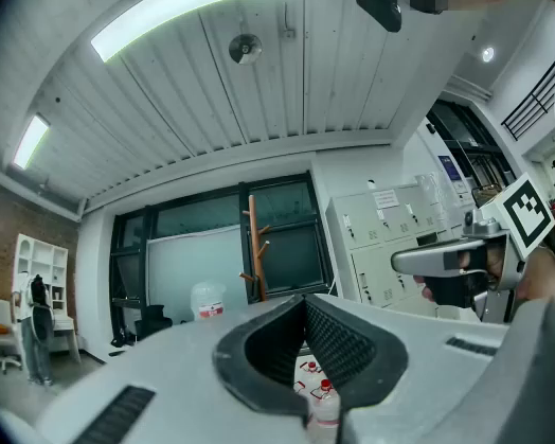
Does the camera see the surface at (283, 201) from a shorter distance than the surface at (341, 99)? no
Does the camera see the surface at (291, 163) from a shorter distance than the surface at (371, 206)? no
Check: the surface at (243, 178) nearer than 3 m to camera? yes
